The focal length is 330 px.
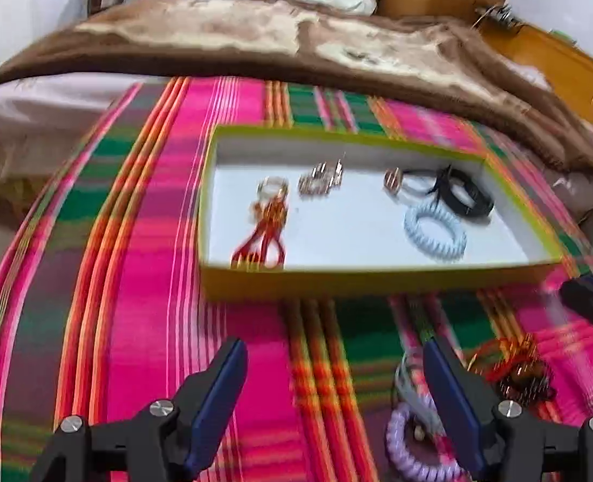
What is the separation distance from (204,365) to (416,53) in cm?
139.3

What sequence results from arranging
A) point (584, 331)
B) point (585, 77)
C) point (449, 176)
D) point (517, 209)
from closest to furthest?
point (584, 331)
point (517, 209)
point (449, 176)
point (585, 77)

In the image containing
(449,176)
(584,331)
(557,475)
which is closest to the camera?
(557,475)

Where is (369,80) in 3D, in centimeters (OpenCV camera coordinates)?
(12.4, -29.1, 53.7)

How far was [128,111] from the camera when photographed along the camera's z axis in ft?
1.026

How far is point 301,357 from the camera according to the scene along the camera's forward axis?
16.6cm

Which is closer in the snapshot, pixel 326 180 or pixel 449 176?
pixel 326 180

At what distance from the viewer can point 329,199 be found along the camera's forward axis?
25.6 cm

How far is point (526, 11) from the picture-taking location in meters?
1.262

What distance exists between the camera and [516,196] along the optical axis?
0.881 ft

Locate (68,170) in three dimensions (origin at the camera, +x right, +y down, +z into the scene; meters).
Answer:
(-0.197, -0.061, 0.231)

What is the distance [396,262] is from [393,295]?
0.097 ft

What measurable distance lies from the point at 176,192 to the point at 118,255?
68mm

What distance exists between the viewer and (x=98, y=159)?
248 mm

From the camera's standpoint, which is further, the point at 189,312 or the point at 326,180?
the point at 326,180

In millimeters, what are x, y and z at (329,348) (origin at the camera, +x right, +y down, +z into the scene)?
(17, 58, 171)

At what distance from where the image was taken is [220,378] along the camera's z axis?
0.301 feet

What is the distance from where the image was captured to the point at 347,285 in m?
0.181

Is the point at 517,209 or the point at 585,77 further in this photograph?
the point at 585,77

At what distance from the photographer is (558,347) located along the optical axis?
0.189m

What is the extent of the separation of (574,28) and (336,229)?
1887mm

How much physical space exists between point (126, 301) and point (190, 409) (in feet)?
0.378

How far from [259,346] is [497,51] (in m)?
2.103
